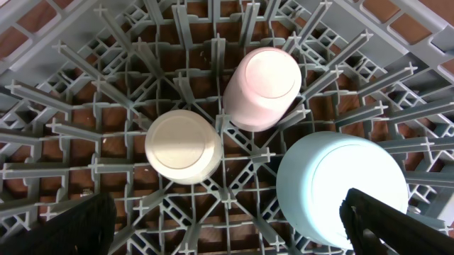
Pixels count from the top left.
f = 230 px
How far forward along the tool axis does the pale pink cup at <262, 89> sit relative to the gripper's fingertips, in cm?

Roughly 12.4 cm ahead of the tips.

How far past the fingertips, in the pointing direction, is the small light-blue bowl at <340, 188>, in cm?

The small light-blue bowl at <340, 188>: 8.5 cm.

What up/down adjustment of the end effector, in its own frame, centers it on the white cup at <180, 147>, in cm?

The TCP, moving up or down in gripper coordinates to center on the white cup at <180, 147>, needs to go 2.3 cm down.

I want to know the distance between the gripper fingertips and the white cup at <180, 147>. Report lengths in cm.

The white cup at <180, 147> is 10.1 cm away.

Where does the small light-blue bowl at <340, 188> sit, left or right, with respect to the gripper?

Right, as far as I can tell.

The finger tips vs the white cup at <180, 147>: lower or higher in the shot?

The finger tips are lower in the shot.

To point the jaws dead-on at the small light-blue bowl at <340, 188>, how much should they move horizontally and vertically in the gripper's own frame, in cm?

The gripper should go 9.9 cm to the right and 5.8 cm down.

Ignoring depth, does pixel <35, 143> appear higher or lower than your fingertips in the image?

Pixel <35, 143> is higher in the image.

